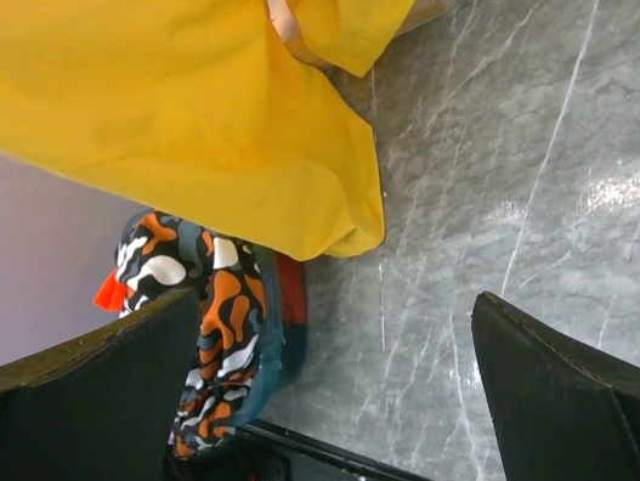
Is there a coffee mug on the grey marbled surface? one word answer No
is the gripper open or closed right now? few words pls open, jaws apart
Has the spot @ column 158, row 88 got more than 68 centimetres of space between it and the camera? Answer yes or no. No
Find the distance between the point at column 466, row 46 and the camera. 38.5 centimetres
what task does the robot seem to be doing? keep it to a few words handling or sorting cloth items
